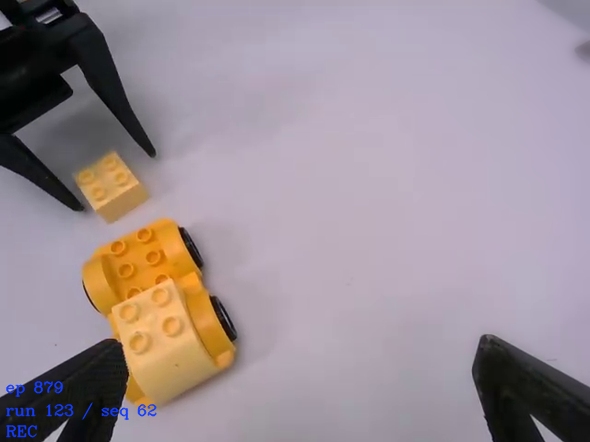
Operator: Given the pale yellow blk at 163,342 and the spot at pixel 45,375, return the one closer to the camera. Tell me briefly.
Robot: The spot at pixel 45,375 is the nearer one.
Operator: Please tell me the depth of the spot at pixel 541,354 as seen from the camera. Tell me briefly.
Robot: The spot at pixel 541,354 sits about 195mm away.
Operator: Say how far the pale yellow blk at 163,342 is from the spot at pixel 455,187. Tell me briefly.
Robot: 203mm or so.
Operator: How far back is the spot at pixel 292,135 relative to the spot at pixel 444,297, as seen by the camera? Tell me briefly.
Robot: Close to 58mm.
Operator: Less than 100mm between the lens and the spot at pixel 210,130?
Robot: No.
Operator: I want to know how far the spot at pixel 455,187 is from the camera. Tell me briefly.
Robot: Looks like 245mm.
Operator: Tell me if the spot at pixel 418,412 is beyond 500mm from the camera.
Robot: No.
